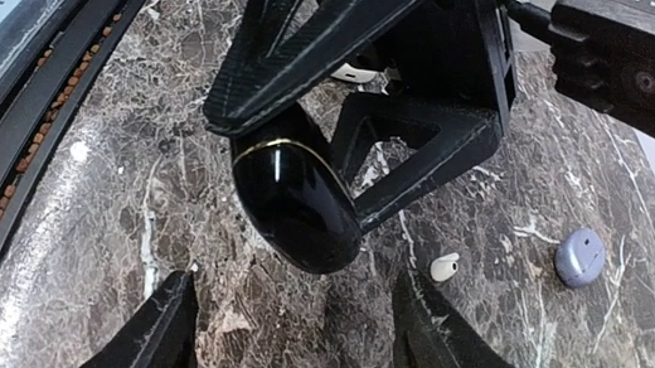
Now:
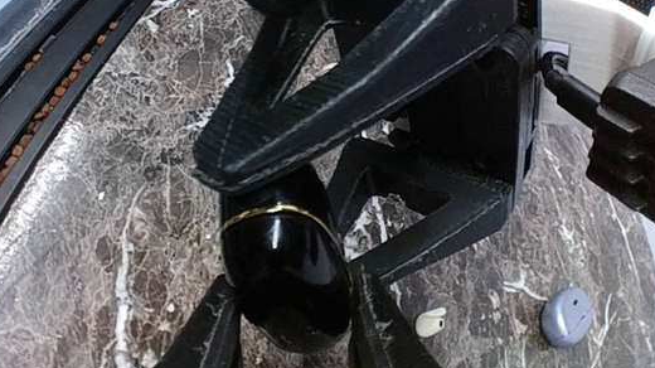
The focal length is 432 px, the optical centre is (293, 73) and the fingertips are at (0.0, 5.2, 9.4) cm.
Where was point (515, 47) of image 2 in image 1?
out of view
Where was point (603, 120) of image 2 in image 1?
[556, 34]
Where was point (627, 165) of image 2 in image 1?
[586, 72]
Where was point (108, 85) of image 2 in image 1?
[118, 70]
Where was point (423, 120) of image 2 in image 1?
[409, 66]
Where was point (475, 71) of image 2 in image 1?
[439, 11]
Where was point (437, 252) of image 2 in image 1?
[435, 178]
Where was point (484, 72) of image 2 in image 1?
[447, 11]
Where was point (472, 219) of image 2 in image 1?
[462, 145]
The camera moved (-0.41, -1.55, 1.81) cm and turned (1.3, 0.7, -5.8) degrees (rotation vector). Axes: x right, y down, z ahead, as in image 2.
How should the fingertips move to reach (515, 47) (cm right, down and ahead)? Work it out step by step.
In image 1: out of view, so can't triangulate
Depth by eye ≈ 10.6 cm
Right of the camera ≈ 6.0 cm
Down from the camera ≈ -0.7 cm
From the fingertips = (right, down, depth) − fingertips = (6.0, -0.7, 10.6) − (0.0, 5.2, 9.4) = (6.0, -5.9, 1.2) cm
Would closing now pinch that exact spot? no
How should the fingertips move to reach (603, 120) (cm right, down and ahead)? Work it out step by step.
In image 1: (556, 34)
Lens distortion: too large to triangulate
Depth by eye ≈ 9.2 cm
Right of the camera ≈ 8.1 cm
Down from the camera ≈ 1.2 cm
From the fingertips = (right, down, depth) − fingertips = (8.1, 1.2, 9.2) − (0.0, 5.2, 9.4) = (8.1, -4.0, -0.2) cm
Would closing now pinch that exact spot? no
